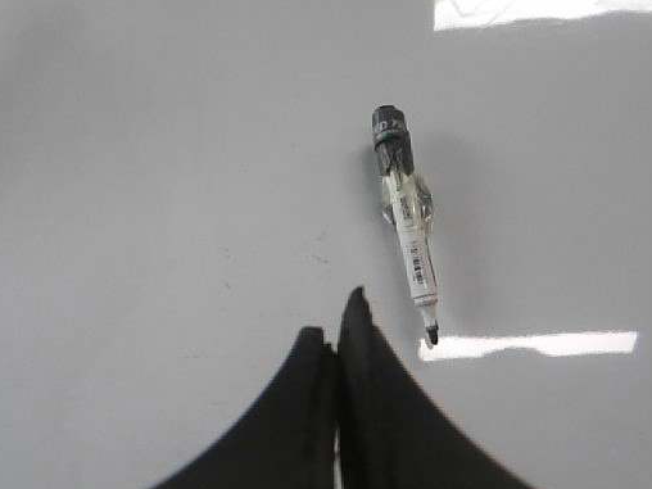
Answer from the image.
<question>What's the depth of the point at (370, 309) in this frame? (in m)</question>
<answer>0.360 meters</answer>
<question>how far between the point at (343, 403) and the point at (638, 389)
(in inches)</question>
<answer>11.4 inches</answer>
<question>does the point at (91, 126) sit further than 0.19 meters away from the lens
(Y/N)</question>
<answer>Y</answer>
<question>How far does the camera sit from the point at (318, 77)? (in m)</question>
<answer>0.397 meters</answer>
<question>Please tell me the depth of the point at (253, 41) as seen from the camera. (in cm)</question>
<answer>40.7 centimeters</answer>
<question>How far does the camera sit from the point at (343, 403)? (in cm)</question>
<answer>10.5 centimeters</answer>
